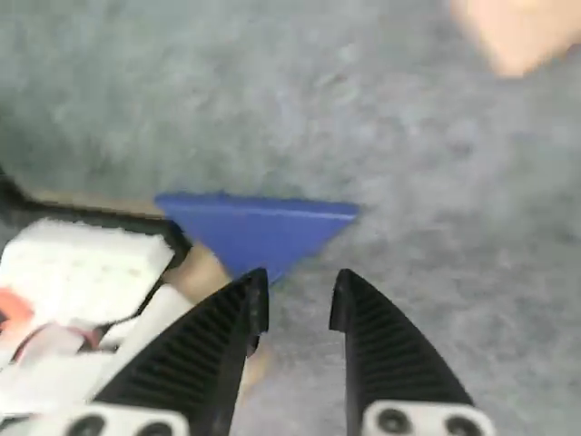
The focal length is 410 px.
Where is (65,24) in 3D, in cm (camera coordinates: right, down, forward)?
(-6.7, -5.6, 11.8)

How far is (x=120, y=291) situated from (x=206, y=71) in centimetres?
8.9

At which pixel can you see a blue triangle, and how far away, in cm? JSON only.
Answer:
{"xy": [259, 232], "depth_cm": 14.2}

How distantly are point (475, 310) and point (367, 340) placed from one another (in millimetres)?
68

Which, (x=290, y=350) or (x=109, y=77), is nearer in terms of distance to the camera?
(x=109, y=77)

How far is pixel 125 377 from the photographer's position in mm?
83

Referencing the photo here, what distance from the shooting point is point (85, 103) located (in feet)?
0.426

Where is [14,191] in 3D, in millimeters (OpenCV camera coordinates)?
(-107, -10, 154)

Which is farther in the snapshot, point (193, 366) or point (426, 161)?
point (426, 161)

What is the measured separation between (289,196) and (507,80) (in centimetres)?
7.0

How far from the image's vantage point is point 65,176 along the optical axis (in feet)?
0.481

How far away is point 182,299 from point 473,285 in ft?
0.351

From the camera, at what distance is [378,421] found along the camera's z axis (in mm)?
74

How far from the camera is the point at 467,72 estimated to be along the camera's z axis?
10.7 centimetres

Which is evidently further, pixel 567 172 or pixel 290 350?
pixel 290 350

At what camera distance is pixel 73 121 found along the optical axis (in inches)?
5.28

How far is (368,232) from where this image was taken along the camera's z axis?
0.138m

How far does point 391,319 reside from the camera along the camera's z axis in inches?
4.12
